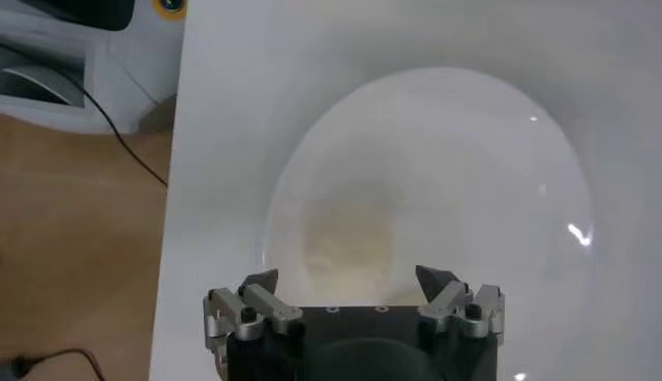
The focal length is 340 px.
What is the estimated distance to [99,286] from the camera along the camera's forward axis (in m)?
0.970

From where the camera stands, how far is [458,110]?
299 mm

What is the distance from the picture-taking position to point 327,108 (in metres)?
0.300

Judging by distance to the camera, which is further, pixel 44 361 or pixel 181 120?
pixel 44 361

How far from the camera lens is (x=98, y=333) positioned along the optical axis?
98.0cm

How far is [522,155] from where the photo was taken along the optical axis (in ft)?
1.036

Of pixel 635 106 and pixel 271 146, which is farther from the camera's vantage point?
pixel 635 106

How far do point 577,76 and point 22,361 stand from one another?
1411 mm

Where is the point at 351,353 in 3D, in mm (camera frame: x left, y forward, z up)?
(-7, 131, -61)

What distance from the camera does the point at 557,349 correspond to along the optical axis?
34.9 cm

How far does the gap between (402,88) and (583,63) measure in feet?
0.674

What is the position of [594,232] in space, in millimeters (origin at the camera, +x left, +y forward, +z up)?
(-273, 353, -37)

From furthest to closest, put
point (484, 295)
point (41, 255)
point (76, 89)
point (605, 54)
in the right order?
point (41, 255), point (76, 89), point (605, 54), point (484, 295)

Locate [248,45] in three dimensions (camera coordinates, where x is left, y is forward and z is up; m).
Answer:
(0.071, 0.286, 0.128)

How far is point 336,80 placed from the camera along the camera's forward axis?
0.299 m

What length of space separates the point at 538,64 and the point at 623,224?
0.194 metres

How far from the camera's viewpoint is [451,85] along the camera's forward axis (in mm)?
287

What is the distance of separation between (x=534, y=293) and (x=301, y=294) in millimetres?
231

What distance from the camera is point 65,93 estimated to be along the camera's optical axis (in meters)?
0.700

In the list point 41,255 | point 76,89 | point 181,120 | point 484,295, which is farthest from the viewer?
point 41,255

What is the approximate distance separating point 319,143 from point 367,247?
10.4cm

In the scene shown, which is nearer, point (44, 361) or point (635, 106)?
point (635, 106)

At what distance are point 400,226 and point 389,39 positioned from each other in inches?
6.61
